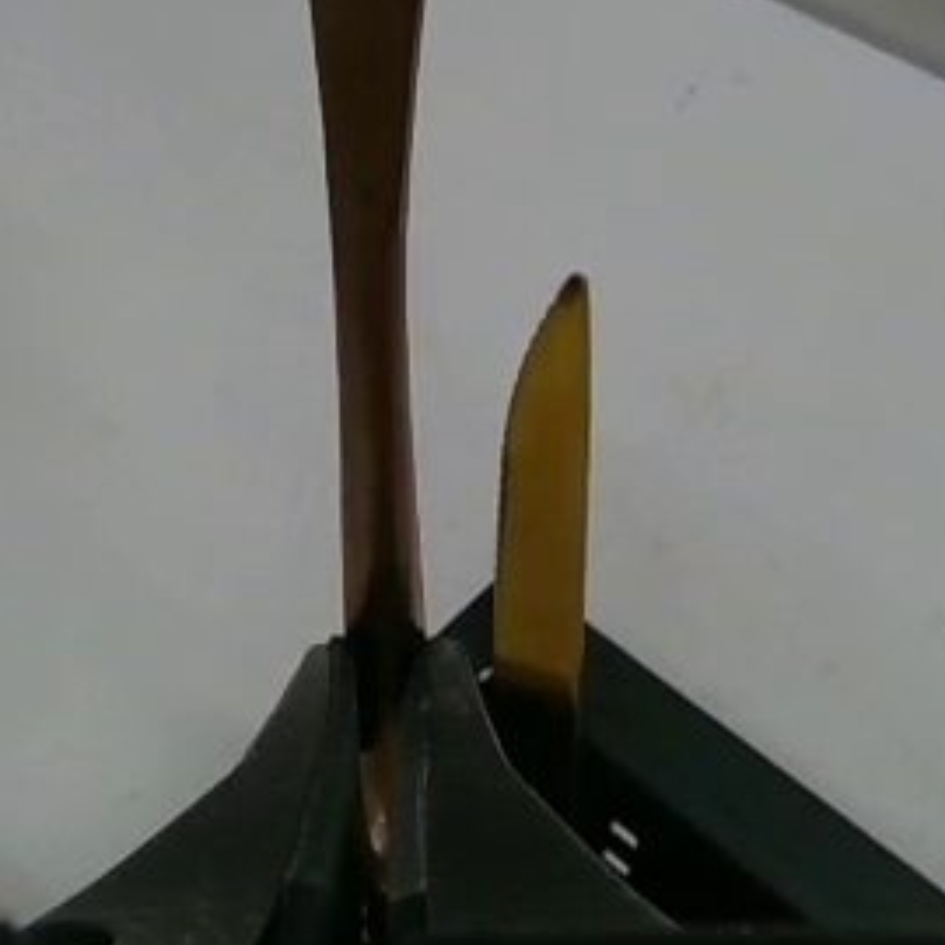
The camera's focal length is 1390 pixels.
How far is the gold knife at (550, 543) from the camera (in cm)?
19.2
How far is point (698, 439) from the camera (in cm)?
39.9
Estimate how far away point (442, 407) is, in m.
0.405
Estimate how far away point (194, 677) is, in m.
0.355
